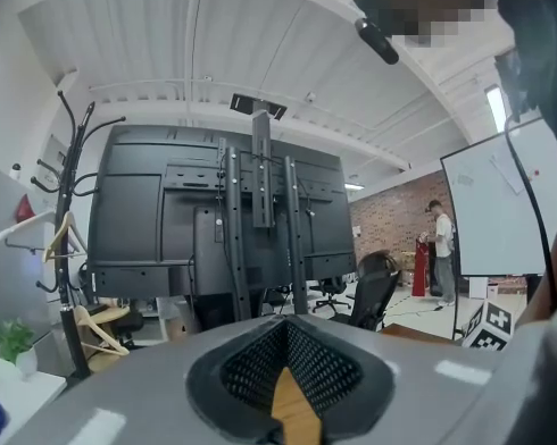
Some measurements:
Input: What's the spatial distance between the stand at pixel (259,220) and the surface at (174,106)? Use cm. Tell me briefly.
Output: That's roughly 211.1 cm.
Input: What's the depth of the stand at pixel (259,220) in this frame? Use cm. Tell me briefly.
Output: The stand at pixel (259,220) sits about 58.8 cm away.
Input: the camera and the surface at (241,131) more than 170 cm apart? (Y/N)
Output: Y
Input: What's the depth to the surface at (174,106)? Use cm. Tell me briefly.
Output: I'd say 167.7 cm.
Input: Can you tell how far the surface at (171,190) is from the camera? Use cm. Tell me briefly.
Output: Roughly 50.8 cm.
